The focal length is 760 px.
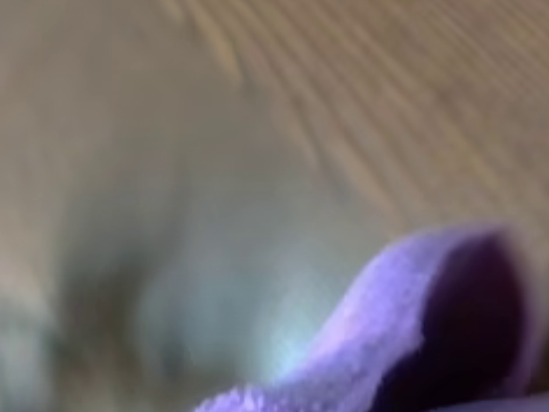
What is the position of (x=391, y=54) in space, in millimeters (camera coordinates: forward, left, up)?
(407, -63, 80)

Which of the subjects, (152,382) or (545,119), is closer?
(545,119)

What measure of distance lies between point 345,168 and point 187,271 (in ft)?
0.35

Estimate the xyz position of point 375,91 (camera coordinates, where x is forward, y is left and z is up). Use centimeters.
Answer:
(40.6, -5.4, 6.0)

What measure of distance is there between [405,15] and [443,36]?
0.03 metres

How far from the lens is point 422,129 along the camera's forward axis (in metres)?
0.39

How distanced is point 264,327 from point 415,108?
14.0cm

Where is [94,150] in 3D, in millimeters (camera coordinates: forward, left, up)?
(475, 113, 35)

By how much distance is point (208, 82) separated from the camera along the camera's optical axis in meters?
0.45

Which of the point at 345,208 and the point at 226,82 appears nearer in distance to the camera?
the point at 345,208

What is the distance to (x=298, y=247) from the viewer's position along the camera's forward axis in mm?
405

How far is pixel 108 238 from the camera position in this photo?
0.46 metres

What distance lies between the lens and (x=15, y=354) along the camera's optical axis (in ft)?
1.53

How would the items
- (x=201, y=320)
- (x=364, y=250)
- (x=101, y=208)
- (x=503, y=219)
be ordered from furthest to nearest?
(x=101, y=208) > (x=201, y=320) > (x=364, y=250) > (x=503, y=219)

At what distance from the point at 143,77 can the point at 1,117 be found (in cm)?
11.4

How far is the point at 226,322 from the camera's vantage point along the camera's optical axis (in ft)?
1.35

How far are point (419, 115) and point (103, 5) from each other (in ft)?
0.75

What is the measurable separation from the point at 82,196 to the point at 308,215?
0.15 metres

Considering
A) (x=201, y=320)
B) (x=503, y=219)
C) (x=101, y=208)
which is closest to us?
(x=503, y=219)

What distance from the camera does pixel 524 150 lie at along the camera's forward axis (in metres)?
0.37

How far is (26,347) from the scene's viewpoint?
46.5cm

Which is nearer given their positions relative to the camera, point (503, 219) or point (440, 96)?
point (503, 219)

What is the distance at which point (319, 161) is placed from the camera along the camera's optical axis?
1.346 feet
